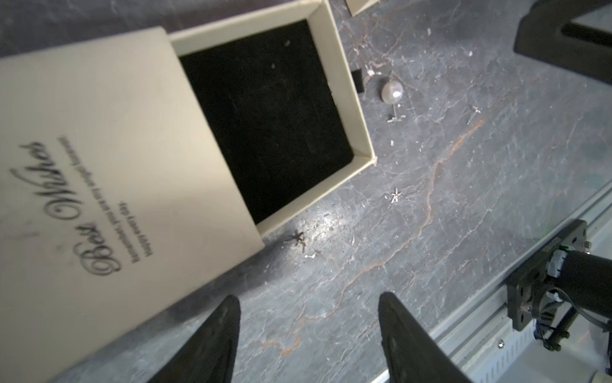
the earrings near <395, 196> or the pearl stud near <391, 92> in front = the pearl stud
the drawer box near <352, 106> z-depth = 11.3cm
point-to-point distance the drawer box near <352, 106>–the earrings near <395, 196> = 8.1cm
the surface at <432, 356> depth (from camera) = 6.3cm
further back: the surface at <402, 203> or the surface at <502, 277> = the surface at <502, 277>
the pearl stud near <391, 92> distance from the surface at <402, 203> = 7.7cm
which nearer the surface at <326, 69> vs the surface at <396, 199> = the surface at <326, 69>
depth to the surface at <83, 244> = 6.7cm
